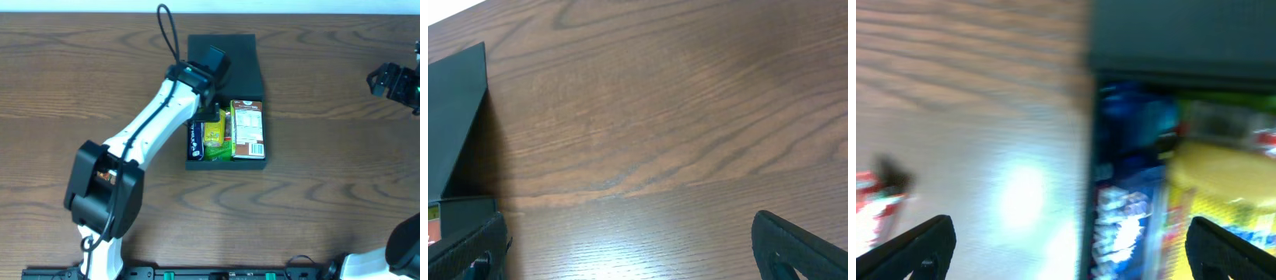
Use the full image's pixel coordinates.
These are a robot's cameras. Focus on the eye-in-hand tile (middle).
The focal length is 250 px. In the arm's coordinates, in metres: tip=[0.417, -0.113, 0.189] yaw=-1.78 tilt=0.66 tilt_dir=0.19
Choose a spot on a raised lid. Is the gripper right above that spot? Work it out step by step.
Raised lid: at (433, 127)
Where the gripper would land: (676, 199)
Offset right in the image ~ -0.350 m
Offset up in the image ~ 0.094 m
Image right, in the arm's axes = (cos(yaw), sin(yaw)) = (cos(-1.78), sin(-1.78)) = (-0.208, -0.978)
Image up, in the arm's axes = (-sin(yaw), cos(yaw)) = (0.978, -0.208)
Move = offset right * image right + offset up * image up = -0.350 * (-0.208, -0.978) + 0.094 * (0.978, -0.208) = (0.165, 0.323) m
Target = tip + move = (0.417, -0.113) + (0.165, 0.323) = (0.582, 0.210) m
Length of the move = sqrt(0.165**2 + 0.323**2) = 0.363 m
Lined up (within 0.02 m)? 0.363 >= 0.02, so no
